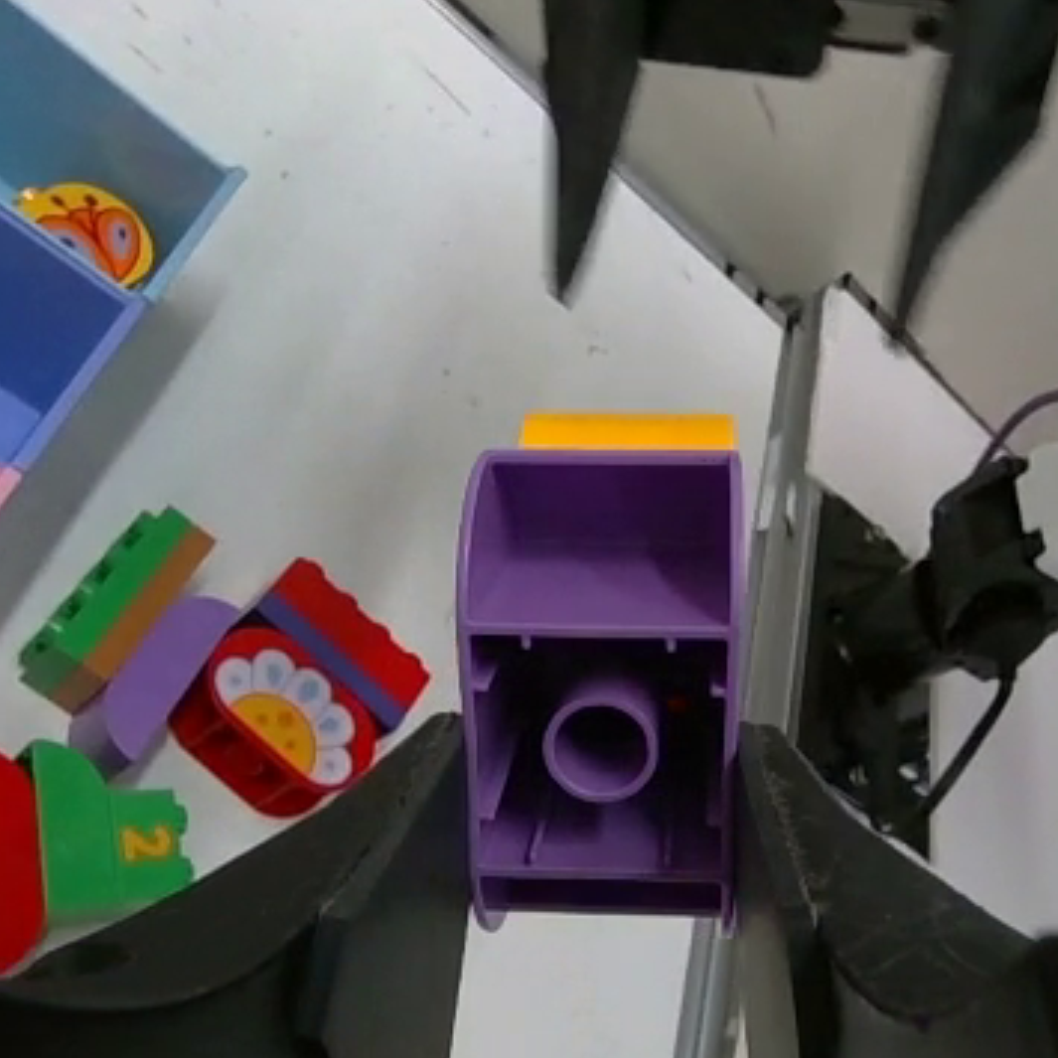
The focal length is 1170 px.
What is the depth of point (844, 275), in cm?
84.0
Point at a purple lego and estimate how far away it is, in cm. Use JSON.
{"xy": [597, 576], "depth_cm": 14.0}
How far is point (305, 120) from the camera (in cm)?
53.6
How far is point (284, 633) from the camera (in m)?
0.39
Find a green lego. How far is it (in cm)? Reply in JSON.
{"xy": [108, 841], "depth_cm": 32.4}
